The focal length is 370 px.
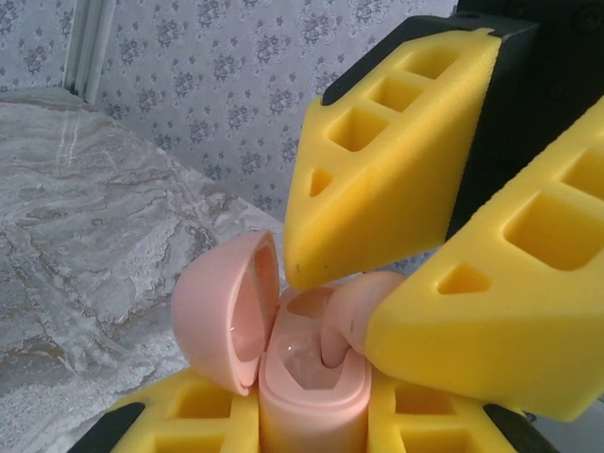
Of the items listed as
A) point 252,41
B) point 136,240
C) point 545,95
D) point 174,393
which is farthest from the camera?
point 252,41

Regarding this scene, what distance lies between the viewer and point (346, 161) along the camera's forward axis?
0.071 meters

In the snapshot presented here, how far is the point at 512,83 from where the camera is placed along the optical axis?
9.3 centimetres

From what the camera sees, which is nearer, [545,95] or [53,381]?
[545,95]

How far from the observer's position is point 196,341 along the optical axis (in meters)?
0.061

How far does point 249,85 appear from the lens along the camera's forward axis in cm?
64.9

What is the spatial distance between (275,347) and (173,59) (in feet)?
2.340

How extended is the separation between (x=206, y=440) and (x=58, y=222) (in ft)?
1.487

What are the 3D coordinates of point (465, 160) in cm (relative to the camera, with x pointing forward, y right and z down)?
(9.6, 4.2, -1.7)

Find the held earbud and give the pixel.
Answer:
(363, 304)

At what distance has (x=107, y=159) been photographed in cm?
55.2

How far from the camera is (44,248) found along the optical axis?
383 millimetres

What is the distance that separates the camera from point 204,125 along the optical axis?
70.0 centimetres

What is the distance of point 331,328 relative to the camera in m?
0.072

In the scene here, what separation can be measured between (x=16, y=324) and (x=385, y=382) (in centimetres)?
36.4

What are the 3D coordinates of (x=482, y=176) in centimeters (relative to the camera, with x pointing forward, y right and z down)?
(10.9, 5.2, -1.5)
